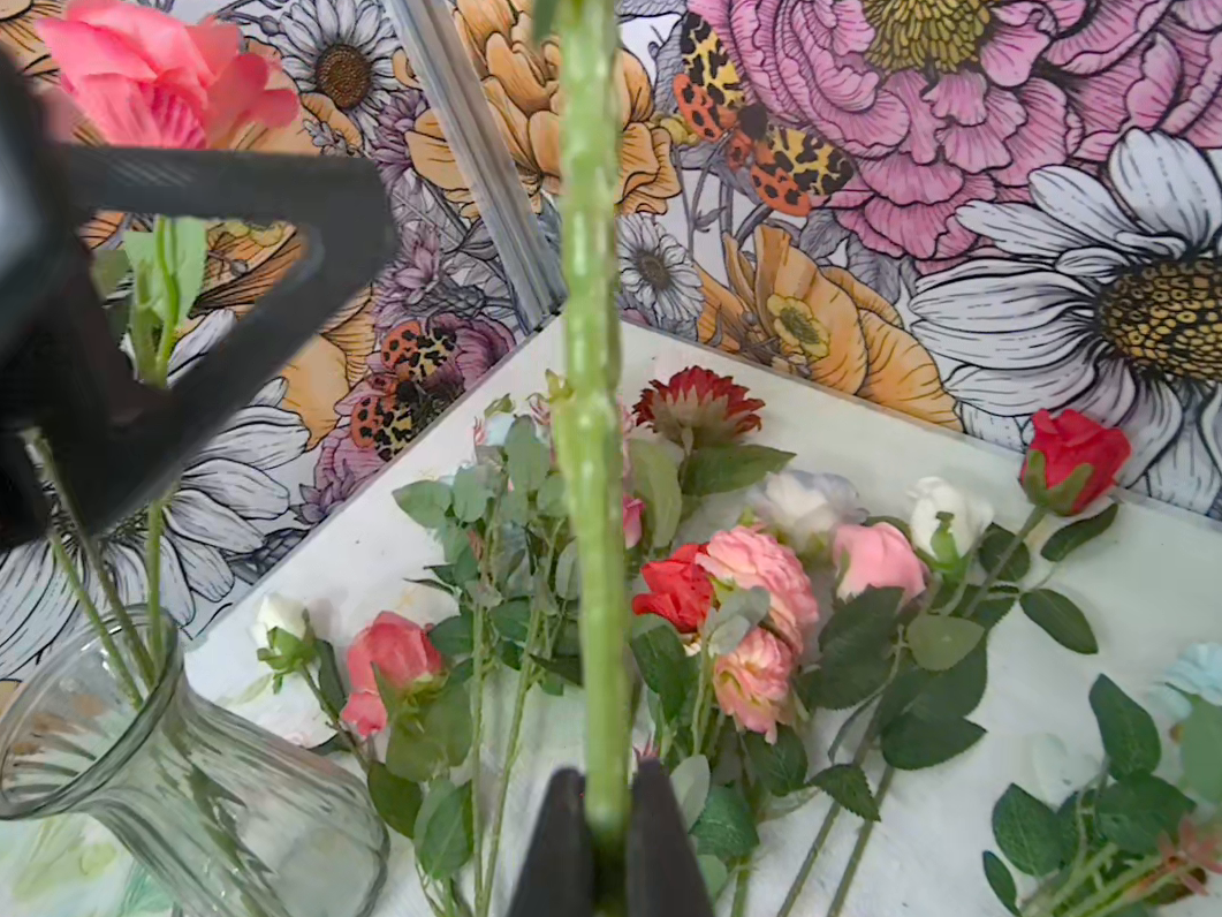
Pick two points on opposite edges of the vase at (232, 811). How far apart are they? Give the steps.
Actual size ≈ 22.3 cm
Opposite edges: (23, 686), (376, 897)
Size in the image = √((376 − 23)² + (897 − 686)²) = 411 px
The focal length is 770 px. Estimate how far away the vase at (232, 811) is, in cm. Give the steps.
Distance from the camera = focal length × actual size ÷ size in the image = 770 × 22.3 ÷ 411 = 41.8 cm
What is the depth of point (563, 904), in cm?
7.1
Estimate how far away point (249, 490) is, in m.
0.743
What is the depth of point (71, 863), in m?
0.551
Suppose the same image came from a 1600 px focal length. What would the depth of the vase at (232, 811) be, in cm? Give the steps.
Distance from the camera = focal length × actual size ÷ size in the image = 1600 × 22.3 ÷ 411 = 86.8 cm
